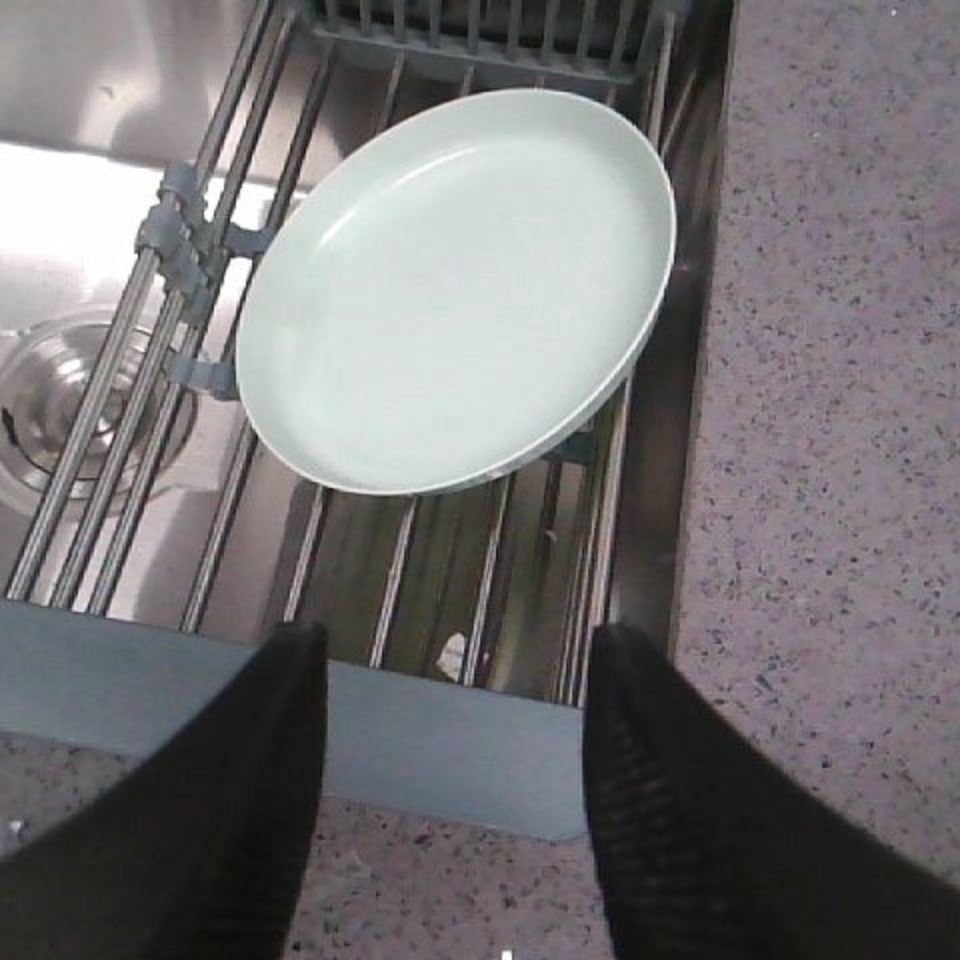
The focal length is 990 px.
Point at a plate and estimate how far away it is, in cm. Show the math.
Pixel: (465, 279)
Edges: (268, 448), (647, 144)
Size in pixels = √((647 − 268)² + (448 − 144)²) = 486 px
Actual size ≈ 18.1 cm
Depth = focal length × actual size / size in pixels = 990 × 18.1 / 486 = 36.9 cm
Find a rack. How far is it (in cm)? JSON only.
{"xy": [127, 691], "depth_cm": 26.7}
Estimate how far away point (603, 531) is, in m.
0.31
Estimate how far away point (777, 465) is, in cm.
31.9
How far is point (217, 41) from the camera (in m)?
0.51
